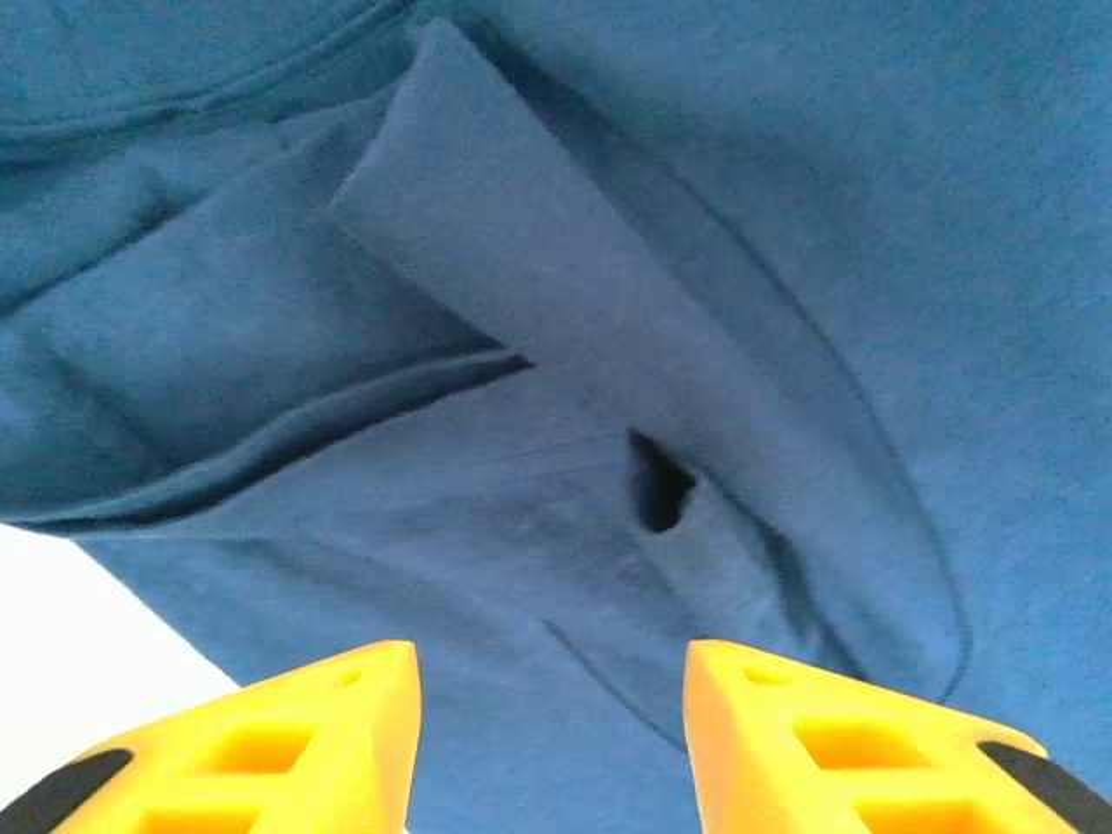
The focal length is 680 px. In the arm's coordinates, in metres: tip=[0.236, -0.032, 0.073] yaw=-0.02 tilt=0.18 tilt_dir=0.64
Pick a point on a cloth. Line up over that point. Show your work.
Cloth: at (360, 433)
Going straight down, the gripper lands at: (511, 501)
Error right in the image ~ -0.028 m
Error up in the image ~ 0.019 m
Image right, in the arm's axes = (cos(yaw), sin(yaw)) = (cos(-0.02), sin(-0.02)) = (1.000, -0.020)
Image up, in the arm's axes = (-sin(yaw), cos(yaw)) = (0.020, 1.000)
Move = error right * image right + error up * image up = -0.028 * (1.000, -0.020) + 0.019 * (0.020, 1.000) = (-0.028, 0.020) m
New position = tip + move = (0.236, -0.032) + (-0.028, 0.020) = (0.208, -0.012) m
Length of the move = sqrt((-0.028)**2 + 0.020**2) = 0.034 m
Lined up to begin with (within 0.02 m)? 0.034 >= 0.02, so no
